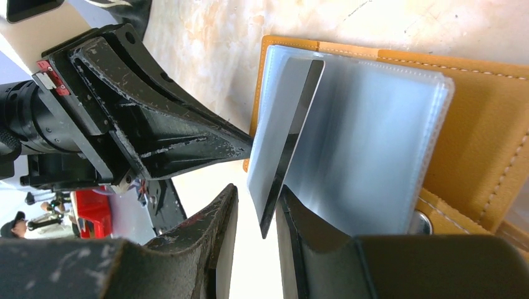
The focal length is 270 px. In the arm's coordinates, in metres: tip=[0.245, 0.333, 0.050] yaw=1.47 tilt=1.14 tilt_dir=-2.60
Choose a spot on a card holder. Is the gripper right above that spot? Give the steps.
Card holder: pixel (377, 112)
Going straight down, the gripper lands at: (263, 187)
Offset right in the image ≈ 0.064 m
Offset up in the image ≈ 0.039 m
Image right, in the arm's axes = (cos(yaw), sin(yaw)) = (cos(1.47), sin(1.47)) = (0.101, 0.995)
Image up, in the arm's axes = (-sin(yaw), cos(yaw)) = (-0.995, 0.101)
Move = offset right * image right + offset up * image up = 0.064 * (0.101, 0.995) + 0.039 * (-0.995, 0.101) = (-0.032, 0.068) m
Goal = tip + move = (0.245, 0.333) + (-0.032, 0.068) = (0.213, 0.401) m
Distance to move = sqrt((-0.032)^2 + 0.068^2) = 0.075 m
Lined up (within 0.02 m)? 0.075 >= 0.02, so no
